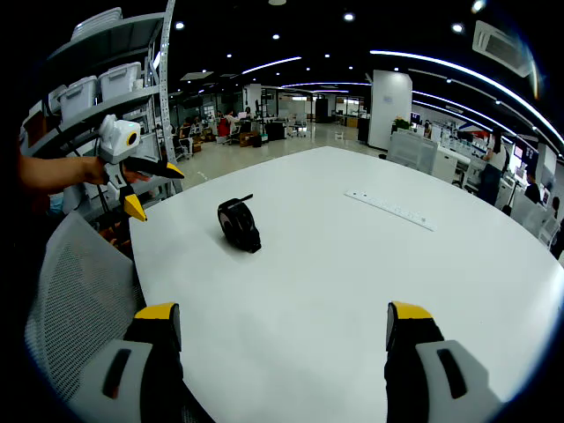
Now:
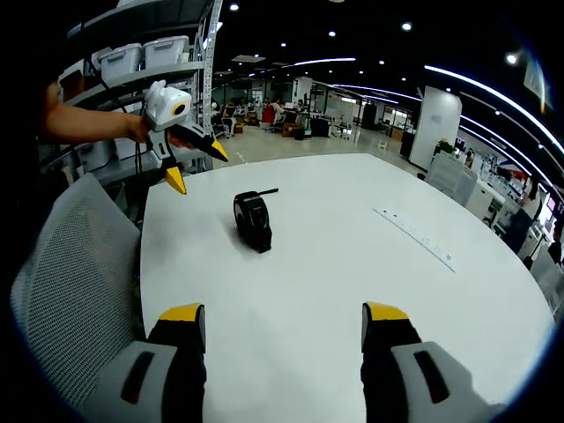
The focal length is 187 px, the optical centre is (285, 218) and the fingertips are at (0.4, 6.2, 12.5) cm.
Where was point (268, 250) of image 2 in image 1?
[259, 249]
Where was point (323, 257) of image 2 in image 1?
[310, 245]
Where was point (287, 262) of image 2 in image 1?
[279, 255]
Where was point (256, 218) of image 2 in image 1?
[243, 222]
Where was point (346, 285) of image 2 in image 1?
[338, 265]
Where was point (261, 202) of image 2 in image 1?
[244, 206]
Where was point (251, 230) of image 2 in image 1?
[240, 234]
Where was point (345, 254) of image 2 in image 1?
[329, 238]
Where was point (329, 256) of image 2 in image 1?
[315, 243]
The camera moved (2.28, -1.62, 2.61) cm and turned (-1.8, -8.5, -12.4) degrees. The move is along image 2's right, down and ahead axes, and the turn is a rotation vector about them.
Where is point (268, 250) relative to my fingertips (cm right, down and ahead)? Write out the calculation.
Match in image 1: (259, 249)
Lens distortion: small
Corrected for the turn = (259, 249) rotated by (1.8, 8.5, 12.4) degrees = (281, 239)
Shift in x = 281 − 268 = 13 px
Pixels from centre = 281 − 285 = -4 px
Depth = (focal length × move right − pixels from centre × move ahead) ÷ shift = (187 × 2.28 − (-4) × 2.61) ÷ 13 = (426.36 − (-10.44)) ÷ 13 = 436.8 ÷ 13 = 33.6 cm
Right of the camera ≈ -3.0 cm
Down from the camera ≈ 5.9 cm
From the fingertips = (right, down, depth) − fingertips = (-3.0, 5.9, 33.6) − (0.4, 6.2, 12.5) = (-3.4, -0.3, 21.1) cm
Between the fingers? no
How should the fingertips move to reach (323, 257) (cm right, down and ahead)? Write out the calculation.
Match in image 1: (310, 245)
Lens distortion: too large to triangulate
Depth by eye ≈ 32.6 cm
Right of the camera ≈ 7.0 cm
Down from the camera ≈ 7.1 cm
From the fingertips = (right, down, depth) − fingertips = (7.0, 7.1, 32.6) − (0.4, 6.2, 12.5) = (6.6, 0.9, 20.1) cm
Between the fingers? no
